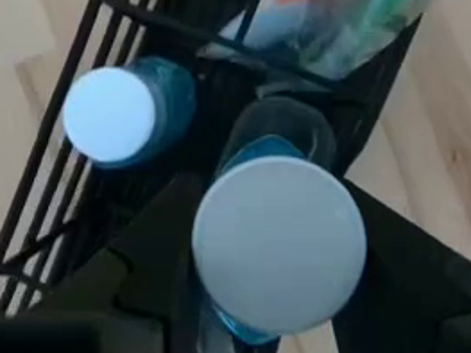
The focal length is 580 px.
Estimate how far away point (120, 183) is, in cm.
22.6
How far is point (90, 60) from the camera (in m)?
0.244
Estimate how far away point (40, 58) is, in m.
0.247
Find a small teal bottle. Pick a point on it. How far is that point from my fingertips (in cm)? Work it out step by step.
Where the fingertips would meet: pixel (263, 200), depth ≈ 10.9 cm
Small teal bottle: pixel (131, 104), depth ≈ 13.8 cm
Ahead = object depth − fingertip depth = 13.8 − 10.9 = 2.9 cm
Right of the fingertips ≈ -2.8 cm
Down from the fingertips ≈ -1.8 cm
Distance = √(ahead² + right² + down²) = √(2.9² + (-2.8)² + (-1.8)²) = 4.4 cm
